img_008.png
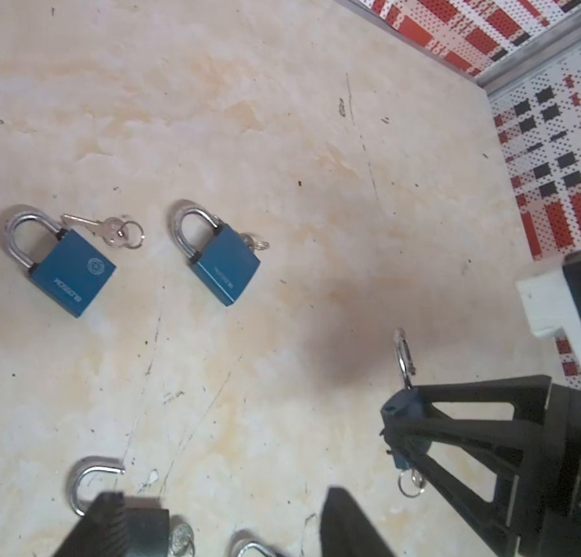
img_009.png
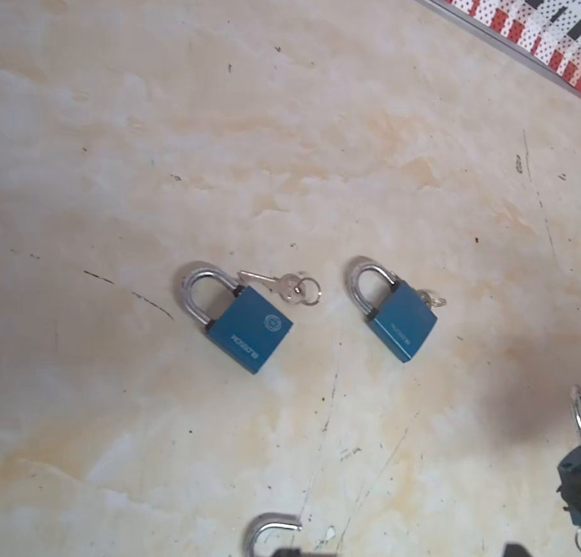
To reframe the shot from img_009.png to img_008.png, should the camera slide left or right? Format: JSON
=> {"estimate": "right"}
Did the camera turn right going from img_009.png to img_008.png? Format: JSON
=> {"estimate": "yes"}
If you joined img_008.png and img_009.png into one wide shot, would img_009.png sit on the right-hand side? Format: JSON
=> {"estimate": "no"}
